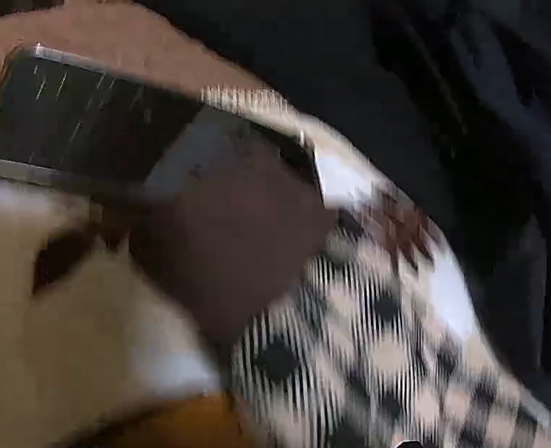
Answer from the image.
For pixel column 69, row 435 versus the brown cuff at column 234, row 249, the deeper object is the brown cuff at column 234, row 249.
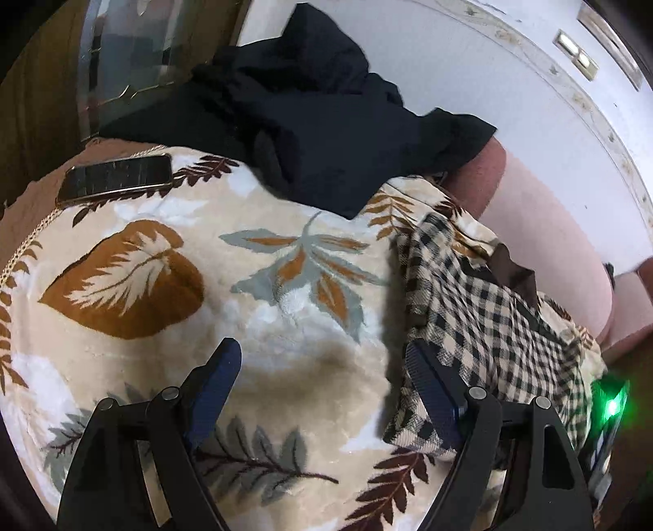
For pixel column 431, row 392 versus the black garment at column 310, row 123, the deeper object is the black garment at column 310, row 123.
